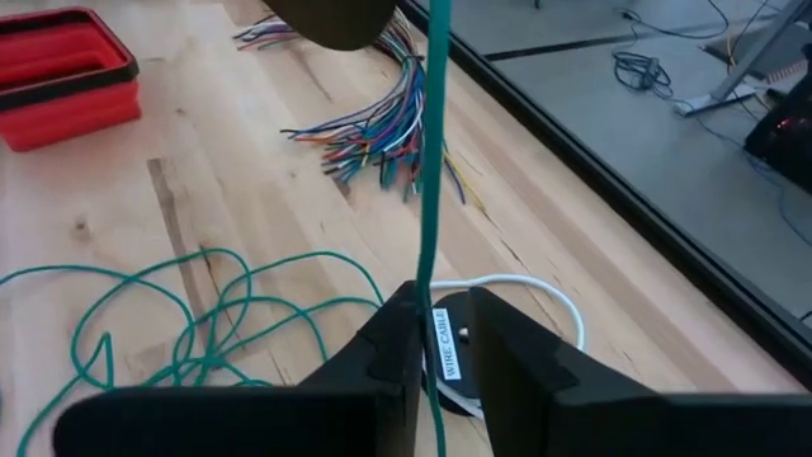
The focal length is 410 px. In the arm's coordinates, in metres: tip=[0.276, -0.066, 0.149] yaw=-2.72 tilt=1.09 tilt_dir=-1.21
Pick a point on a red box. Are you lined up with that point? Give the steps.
Red box: at (66, 88)
Spot straight below the gripper: (395, 452)
Gap right in the picture ~ -0.257 m
Gap up in the picture ~ 0.221 m
Picture right, in the arm's axes = (cos(yaw), sin(yaw)) = (cos(-2.72), sin(-2.72)) = (-0.912, -0.409)
Picture up, in the arm's axes = (-sin(yaw), cos(yaw)) = (0.409, -0.912)
Move = gap right * picture right + gap up * picture up = -0.257 * (-0.912, -0.409) + 0.221 * (0.409, -0.912) = (0.325, -0.096) m
Goal = tip + move = (0.276, -0.066) + (0.325, -0.096) = (0.601, -0.162) m
Length of the move = sqrt(0.325**2 + (-0.096)**2) = 0.339 m
Lined up (within 0.02 m)? 0.339 >= 0.02, so no
